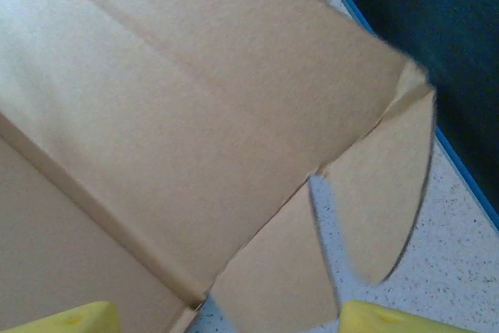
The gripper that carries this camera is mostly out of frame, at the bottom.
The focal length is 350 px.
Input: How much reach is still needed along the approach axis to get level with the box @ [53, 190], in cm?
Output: 21.8 cm along the approach axis.
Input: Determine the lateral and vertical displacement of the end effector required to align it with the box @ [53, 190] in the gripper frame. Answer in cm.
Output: Aligning the claw with the box @ [53, 190] in gripper coordinates takes 15.9 cm left and 7.1 cm down.
